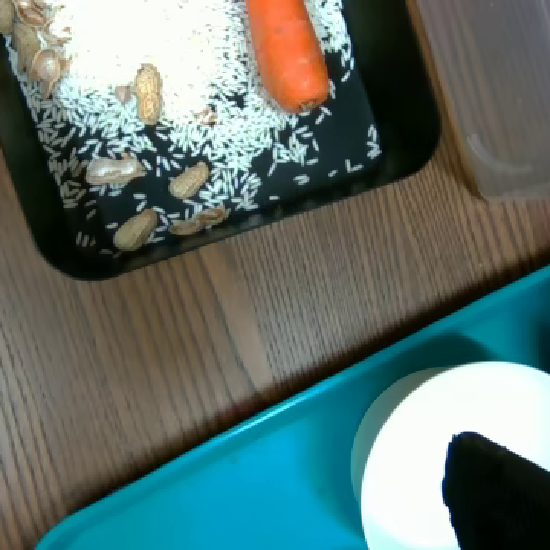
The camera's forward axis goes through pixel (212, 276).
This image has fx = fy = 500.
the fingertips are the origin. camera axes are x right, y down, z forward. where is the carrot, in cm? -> (3.3, -14.6, 13.0)
